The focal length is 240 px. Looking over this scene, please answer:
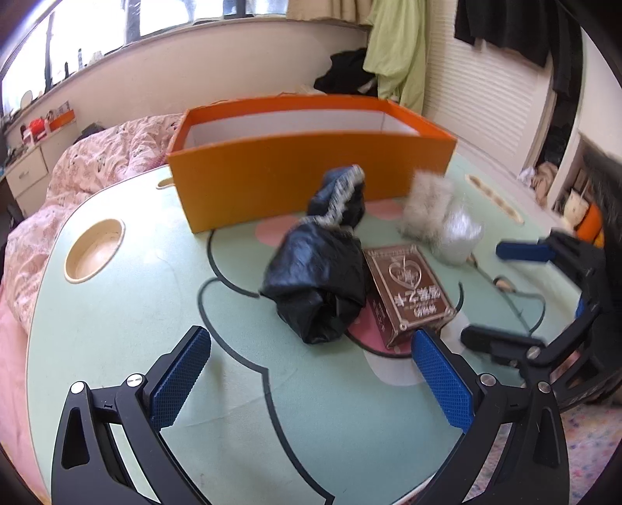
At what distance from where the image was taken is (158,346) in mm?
109

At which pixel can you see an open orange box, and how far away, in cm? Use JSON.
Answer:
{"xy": [303, 183], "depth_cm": 16.3}

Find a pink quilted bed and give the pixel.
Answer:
(78, 183)

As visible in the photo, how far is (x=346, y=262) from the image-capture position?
10.7 centimetres

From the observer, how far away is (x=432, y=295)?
0.380 feet

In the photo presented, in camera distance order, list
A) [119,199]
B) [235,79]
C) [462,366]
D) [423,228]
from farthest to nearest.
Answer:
[235,79] > [119,199] > [423,228] > [462,366]

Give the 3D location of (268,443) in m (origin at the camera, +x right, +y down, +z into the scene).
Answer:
(-0.018, 0.082, 0.084)

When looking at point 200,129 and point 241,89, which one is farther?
point 241,89

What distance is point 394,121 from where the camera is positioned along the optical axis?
246mm

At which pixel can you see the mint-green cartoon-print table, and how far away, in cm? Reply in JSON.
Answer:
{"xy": [156, 311], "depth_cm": 12.4}

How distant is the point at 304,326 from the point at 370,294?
0.152 feet

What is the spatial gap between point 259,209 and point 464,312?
16.1 cm

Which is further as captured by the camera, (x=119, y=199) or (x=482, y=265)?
(x=119, y=199)

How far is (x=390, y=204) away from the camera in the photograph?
202 millimetres

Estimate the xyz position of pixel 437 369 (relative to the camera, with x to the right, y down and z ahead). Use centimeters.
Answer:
(5.3, 4.5, 8.1)

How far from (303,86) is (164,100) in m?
0.819

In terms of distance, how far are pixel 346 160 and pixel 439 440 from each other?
18.2 centimetres

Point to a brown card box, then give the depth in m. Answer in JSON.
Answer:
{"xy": [408, 288], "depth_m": 0.119}

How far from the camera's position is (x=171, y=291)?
134 millimetres

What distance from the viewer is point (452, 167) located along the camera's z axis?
28.1 cm

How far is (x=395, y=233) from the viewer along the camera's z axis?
17.8 centimetres
